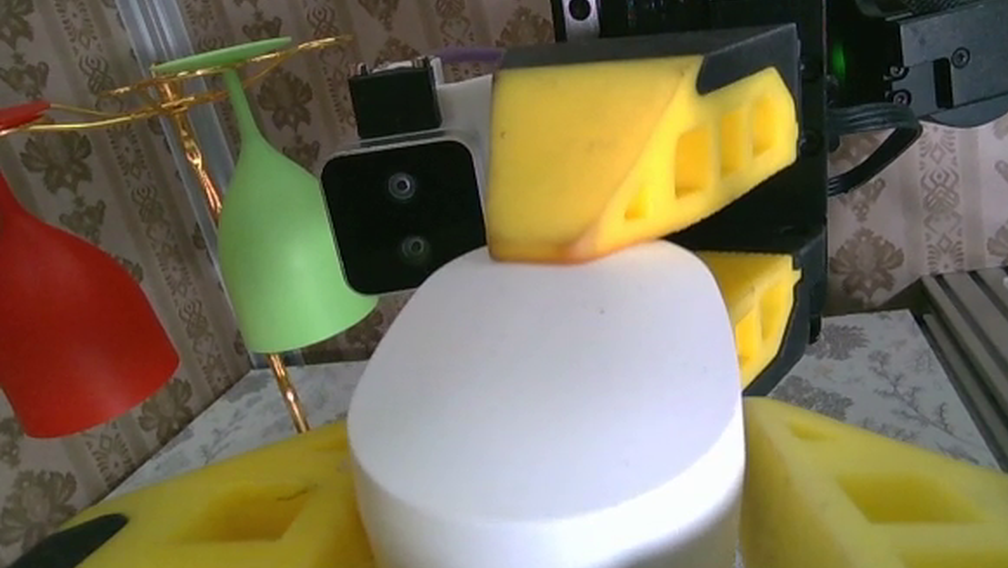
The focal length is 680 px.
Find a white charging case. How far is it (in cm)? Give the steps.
Position in the image: (545, 422)
Edges: (349, 422), (741, 422)
Span in the image = 741 − 349 = 392 px
Real span ≈ 3.7 cm
Distance = focal length × real span / span in the image = 680 × 3.7 / 392 = 6.4 cm
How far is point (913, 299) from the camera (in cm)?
65.5
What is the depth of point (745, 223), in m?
0.158
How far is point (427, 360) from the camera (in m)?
0.070
